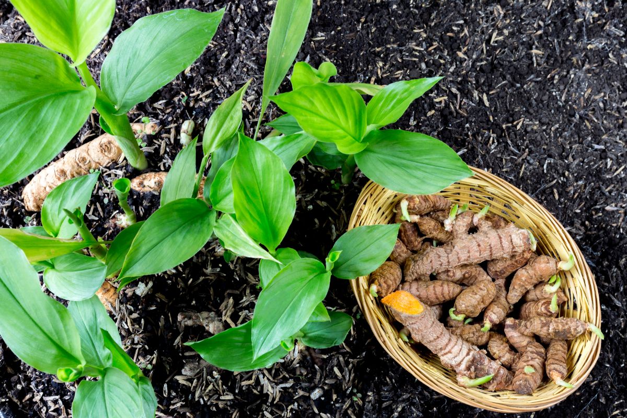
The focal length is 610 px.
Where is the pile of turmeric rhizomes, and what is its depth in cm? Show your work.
Pixel: (477, 296)
Endpoints: (394, 219), (571, 386)
Apparent size = sqrt((571 - 394)^2 + (386 - 219)^2) = 243 px
Actual size: about 25.4 cm
Depth = focal length * actual size / apparent size = 610 * 25.4 / 243 = 63.8 cm
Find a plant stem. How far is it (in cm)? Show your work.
Pixel: (115, 123)
Endpoints: (80, 64), (144, 169)
Apparent size = sqrt((144 - 80)^2 + (169 - 64)^2) = 123 px
Actual size: about 11.7 cm
Depth = focal length * actual size / apparent size = 610 * 11.7 / 123 = 58.0 cm
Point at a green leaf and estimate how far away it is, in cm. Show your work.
Pixel: (154, 54)
Endpoints: (104, 91), (223, 9)
Apparent size = sqrt((223 - 104)^2 + (91 - 9)^2) = 145 px
Actual size: about 12.6 cm
Depth = focal length * actual size / apparent size = 610 * 12.6 / 145 = 53.0 cm
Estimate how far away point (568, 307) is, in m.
0.646
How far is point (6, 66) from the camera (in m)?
0.455
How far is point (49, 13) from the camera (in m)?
0.466
